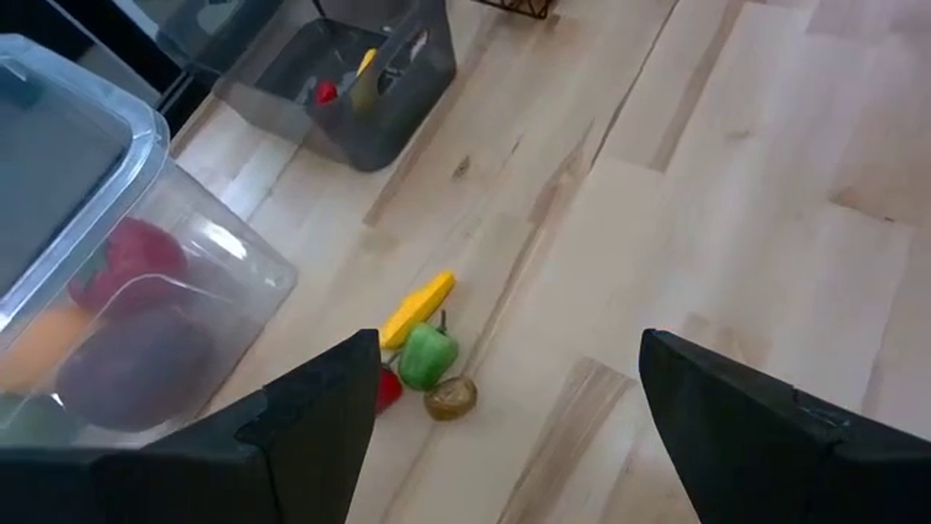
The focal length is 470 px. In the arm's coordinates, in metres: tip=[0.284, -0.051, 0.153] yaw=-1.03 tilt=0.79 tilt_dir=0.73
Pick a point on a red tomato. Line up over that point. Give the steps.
Red tomato: at (140, 252)
Spot straight below the gripper: (547, 424)
Gap right in the image ≈ -0.179 m
Gap up in the image ≈ 0.070 m
Image right, in the arm's axes = (cos(yaw), sin(yaw)) = (cos(-1.03), sin(-1.03)) = (0.515, -0.857)
Image up, in the arm's axes = (-sin(yaw), cos(yaw)) = (0.857, 0.515)
Move = gap right * image right + gap up * image up = -0.179 * (0.515, -0.857) + 0.070 * (0.857, 0.515) = (-0.032, 0.189) m
Target = tip + move = (0.284, -0.051) + (-0.032, 0.189) = (0.252, 0.138) m
Length of the move = sqrt((-0.032)^2 + 0.189^2) = 0.192 m
Lined up to begin with (within 0.02 m)? 0.192 >= 0.02, so no
